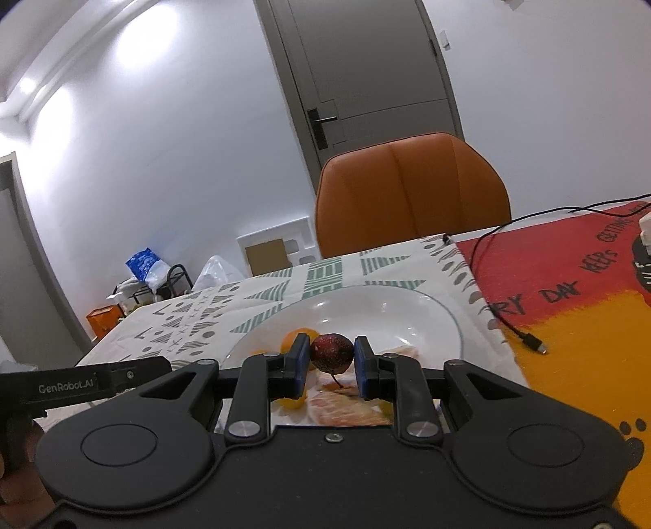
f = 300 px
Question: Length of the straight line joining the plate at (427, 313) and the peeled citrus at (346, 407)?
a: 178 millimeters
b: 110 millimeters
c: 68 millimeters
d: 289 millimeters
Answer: b

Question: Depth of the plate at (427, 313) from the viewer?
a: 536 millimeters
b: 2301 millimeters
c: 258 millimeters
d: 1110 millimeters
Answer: c

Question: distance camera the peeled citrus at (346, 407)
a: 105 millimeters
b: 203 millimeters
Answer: b

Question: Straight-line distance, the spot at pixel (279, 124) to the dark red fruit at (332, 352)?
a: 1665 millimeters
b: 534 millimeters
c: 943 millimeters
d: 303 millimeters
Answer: a

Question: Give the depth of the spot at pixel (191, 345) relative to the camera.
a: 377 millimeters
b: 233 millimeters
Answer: a

